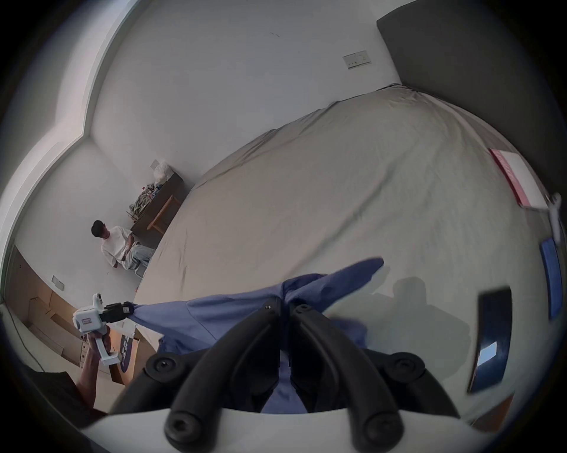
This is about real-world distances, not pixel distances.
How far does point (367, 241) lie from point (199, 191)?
50.72 inches

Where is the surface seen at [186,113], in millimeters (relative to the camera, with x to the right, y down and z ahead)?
(-836, -982, 1069)

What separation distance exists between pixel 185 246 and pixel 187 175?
50.73 inches

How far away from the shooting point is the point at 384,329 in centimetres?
18.7

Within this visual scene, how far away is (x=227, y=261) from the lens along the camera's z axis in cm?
46.6

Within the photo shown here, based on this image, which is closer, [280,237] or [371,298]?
[371,298]

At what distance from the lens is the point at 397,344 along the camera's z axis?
16.3 centimetres

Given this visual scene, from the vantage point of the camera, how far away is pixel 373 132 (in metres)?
0.489

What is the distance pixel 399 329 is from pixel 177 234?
1114mm

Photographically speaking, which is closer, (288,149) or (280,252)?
(280,252)

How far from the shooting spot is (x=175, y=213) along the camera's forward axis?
154.3cm

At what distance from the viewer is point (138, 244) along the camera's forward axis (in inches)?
51.08

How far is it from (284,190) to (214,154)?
122.7 cm

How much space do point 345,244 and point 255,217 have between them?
1.007ft

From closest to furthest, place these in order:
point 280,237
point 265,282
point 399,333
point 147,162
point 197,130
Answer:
1. point 399,333
2. point 265,282
3. point 280,237
4. point 197,130
5. point 147,162

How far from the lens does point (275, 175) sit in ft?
2.096

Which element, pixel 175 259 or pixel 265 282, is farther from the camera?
pixel 175 259

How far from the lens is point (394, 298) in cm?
20.5

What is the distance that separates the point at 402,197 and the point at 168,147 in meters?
1.943

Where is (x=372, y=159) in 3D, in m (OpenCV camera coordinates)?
(0.252, -0.192, 0.407)

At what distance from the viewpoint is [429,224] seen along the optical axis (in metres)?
0.231

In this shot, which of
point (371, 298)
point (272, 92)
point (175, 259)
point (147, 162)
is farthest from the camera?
point (147, 162)

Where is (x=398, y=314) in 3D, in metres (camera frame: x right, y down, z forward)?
(0.169, 0.129, 0.189)
